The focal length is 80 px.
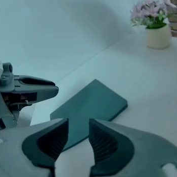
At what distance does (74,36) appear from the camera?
0.37 metres

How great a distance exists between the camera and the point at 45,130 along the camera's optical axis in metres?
0.06

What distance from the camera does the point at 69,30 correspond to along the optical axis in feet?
1.14

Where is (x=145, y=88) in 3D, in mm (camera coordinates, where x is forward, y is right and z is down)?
(174, 145, 2)

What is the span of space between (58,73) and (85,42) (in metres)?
0.26

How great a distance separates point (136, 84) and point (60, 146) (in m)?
0.22

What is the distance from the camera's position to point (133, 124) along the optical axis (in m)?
0.14

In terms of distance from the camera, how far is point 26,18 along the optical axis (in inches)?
8.94

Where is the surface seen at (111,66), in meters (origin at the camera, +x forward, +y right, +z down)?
(0.306, 0.100, -0.092)

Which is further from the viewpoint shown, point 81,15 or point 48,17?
point 81,15

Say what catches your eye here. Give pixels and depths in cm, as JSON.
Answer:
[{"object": "notebook", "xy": [92, 102], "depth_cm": 22.6}]

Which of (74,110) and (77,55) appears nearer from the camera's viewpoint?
(74,110)

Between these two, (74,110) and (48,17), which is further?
(48,17)

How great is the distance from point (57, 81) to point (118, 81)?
39.1 cm

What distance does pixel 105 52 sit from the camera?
1.405 feet

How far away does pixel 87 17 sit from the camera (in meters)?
0.33

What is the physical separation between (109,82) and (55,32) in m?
0.39

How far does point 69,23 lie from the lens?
0.33m
